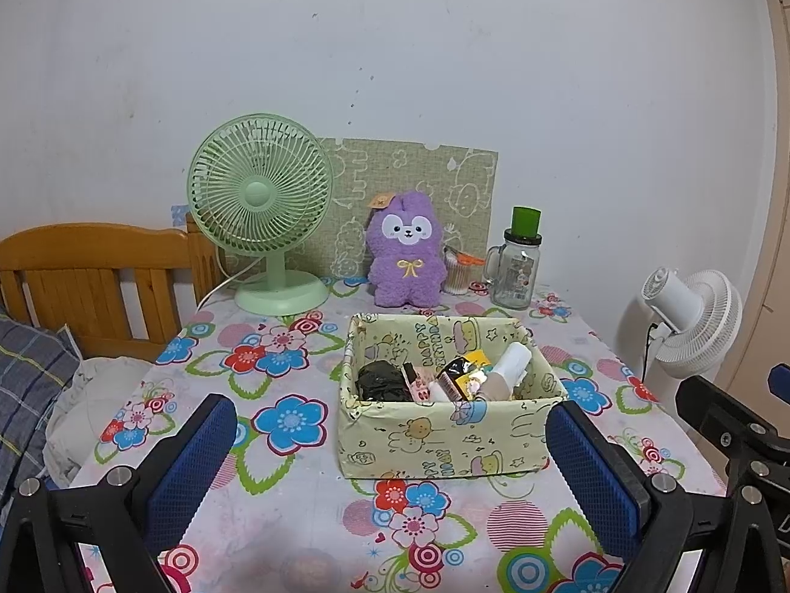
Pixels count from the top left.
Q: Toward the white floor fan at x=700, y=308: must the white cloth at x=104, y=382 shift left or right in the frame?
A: right
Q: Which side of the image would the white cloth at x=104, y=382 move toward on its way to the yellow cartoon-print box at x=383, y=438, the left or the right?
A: right
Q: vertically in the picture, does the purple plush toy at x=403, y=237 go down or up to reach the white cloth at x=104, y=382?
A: down
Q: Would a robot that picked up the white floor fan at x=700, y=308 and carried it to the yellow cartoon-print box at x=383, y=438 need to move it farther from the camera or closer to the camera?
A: closer
